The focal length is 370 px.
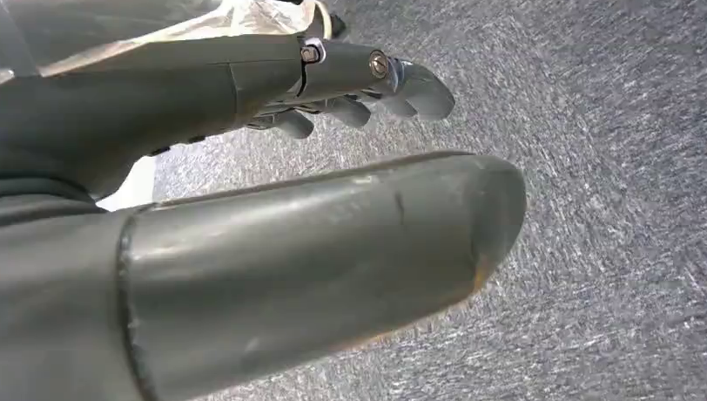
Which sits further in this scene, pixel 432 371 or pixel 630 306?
pixel 432 371

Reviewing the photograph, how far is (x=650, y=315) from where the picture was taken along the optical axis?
1.441 feet

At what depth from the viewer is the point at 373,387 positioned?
0.649 meters

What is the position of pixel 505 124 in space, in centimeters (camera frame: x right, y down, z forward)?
(24.6, -12.3, 59.9)

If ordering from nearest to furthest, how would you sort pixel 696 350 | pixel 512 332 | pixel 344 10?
pixel 696 350 < pixel 512 332 < pixel 344 10

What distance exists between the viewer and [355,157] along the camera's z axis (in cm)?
77.7

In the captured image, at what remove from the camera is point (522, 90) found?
1.940ft

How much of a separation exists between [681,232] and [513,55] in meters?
0.353

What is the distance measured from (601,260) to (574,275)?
0.038 metres

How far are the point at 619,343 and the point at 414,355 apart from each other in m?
0.293

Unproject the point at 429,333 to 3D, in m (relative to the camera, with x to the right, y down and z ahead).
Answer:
(0.125, 0.218, 0.611)

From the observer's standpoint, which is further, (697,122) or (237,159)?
(237,159)

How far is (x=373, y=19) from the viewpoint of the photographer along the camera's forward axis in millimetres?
838

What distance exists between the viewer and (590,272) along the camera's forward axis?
0.485m

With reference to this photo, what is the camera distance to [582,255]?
1.626 feet

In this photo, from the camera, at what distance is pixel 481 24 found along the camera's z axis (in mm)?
664

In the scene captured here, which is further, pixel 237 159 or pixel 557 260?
pixel 237 159

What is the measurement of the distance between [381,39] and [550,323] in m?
0.637

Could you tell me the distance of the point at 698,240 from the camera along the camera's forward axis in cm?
42.5

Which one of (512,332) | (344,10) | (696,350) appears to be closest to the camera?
(696,350)

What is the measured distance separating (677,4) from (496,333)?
0.509m

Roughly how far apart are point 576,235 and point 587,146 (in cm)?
12.6

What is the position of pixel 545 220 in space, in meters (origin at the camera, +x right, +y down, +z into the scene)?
(0.276, 0.029, 0.533)
